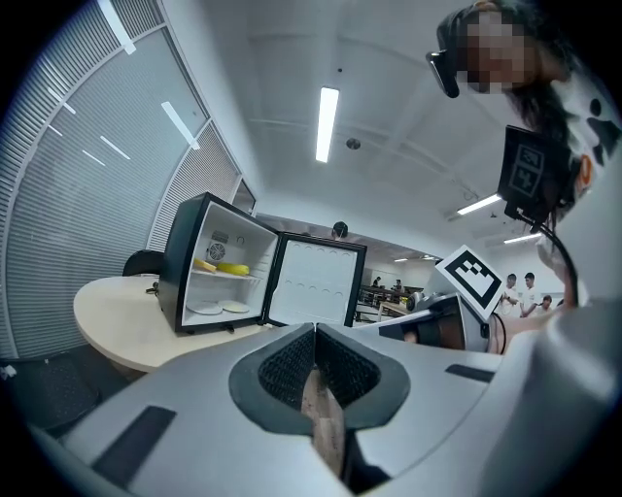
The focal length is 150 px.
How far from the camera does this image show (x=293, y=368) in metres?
0.076

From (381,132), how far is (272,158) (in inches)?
96.23

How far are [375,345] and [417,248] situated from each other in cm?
417.2

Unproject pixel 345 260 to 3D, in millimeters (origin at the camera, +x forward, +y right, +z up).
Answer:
(651, 150, -54)

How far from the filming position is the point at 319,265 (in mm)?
667

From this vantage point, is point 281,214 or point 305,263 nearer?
point 305,263

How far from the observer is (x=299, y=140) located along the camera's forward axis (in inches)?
101.77

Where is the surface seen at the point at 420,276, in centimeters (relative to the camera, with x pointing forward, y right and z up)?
(438.2, 374.3, -95.5)

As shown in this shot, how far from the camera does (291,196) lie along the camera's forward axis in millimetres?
3269

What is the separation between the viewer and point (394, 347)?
0.210ft

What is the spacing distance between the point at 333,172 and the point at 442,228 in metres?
3.452

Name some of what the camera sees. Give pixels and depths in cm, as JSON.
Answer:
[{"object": "corn", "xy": [233, 270], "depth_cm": 61.6}, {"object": "fridge", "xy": [179, 261], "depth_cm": 37.4}]

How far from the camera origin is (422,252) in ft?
10.709

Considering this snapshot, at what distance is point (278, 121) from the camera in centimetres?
188.4

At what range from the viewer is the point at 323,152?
206.0 centimetres

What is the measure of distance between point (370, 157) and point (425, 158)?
47.49 inches

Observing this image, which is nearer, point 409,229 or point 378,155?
point 378,155

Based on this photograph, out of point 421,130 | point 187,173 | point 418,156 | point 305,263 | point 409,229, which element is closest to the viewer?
point 305,263
